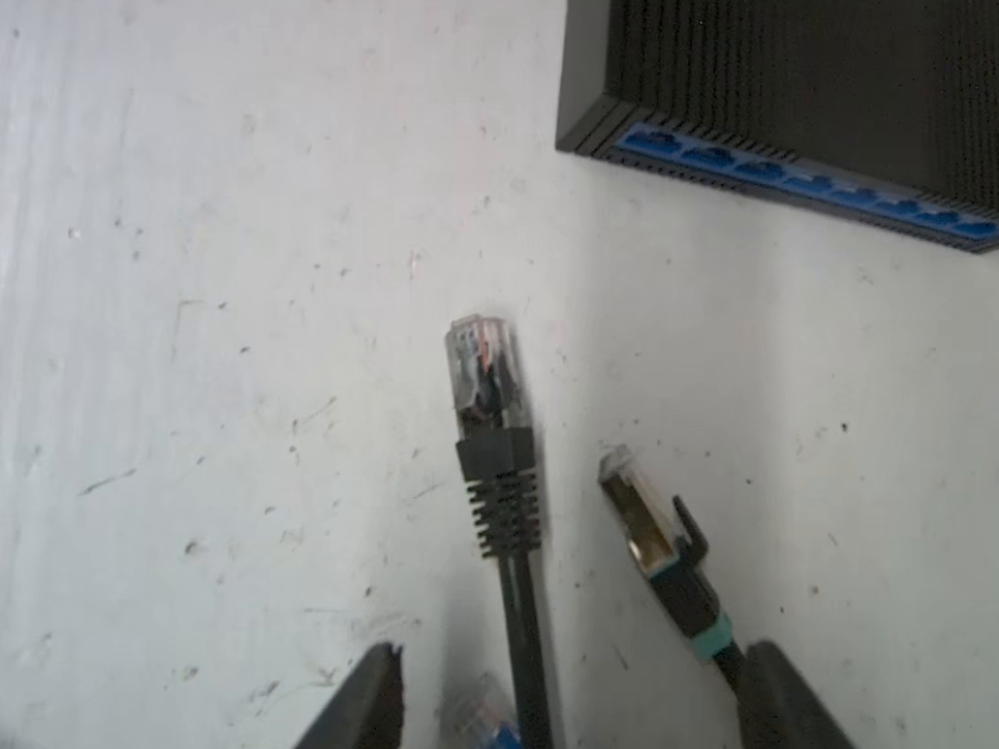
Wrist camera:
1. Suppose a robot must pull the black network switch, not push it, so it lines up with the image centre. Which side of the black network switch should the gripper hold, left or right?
left
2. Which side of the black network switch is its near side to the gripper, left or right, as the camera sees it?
left
